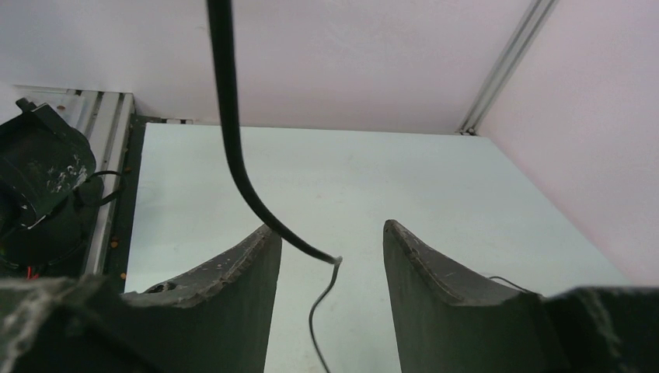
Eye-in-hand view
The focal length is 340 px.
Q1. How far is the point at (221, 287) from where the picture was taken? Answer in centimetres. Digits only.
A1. 7.7

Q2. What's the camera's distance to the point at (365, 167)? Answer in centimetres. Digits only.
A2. 57.2

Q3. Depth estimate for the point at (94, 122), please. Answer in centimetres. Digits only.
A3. 48.8

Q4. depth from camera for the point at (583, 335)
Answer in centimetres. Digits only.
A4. 3.4

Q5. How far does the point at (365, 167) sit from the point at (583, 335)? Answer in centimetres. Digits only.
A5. 54.1

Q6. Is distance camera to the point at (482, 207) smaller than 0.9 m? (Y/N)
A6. Y

